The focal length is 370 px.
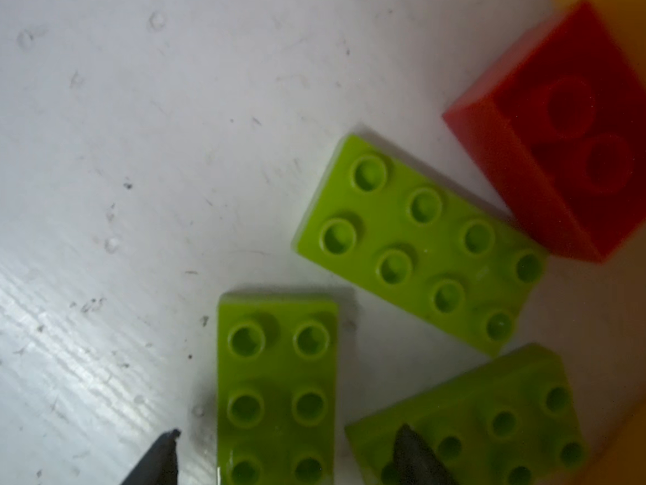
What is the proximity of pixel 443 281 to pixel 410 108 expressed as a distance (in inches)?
1.77

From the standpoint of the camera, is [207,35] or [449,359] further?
[449,359]

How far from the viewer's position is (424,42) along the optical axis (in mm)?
104

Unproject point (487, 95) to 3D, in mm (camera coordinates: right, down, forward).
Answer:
(36, -30, 86)

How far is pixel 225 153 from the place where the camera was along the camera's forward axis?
3.83 inches

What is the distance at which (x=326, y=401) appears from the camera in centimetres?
9.7

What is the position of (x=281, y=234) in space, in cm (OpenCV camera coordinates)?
(-1.2, -0.2, 10.3)

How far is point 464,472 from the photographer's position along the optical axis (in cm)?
10.9

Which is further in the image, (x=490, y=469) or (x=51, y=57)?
(x=490, y=469)

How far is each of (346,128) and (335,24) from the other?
2.6 centimetres

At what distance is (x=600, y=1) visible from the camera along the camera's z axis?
0.301 feet

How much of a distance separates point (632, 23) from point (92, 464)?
16.8 centimetres

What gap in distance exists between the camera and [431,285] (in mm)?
99

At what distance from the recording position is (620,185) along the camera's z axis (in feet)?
0.31

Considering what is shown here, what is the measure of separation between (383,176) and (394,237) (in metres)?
0.02

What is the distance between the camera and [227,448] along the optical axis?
0.314 feet

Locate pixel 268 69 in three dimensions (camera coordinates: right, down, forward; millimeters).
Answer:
(-15, -43, 97)

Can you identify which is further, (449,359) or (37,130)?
(449,359)

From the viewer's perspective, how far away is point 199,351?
0.335 ft

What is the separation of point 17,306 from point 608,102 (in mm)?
154

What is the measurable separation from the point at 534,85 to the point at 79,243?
4.62 inches
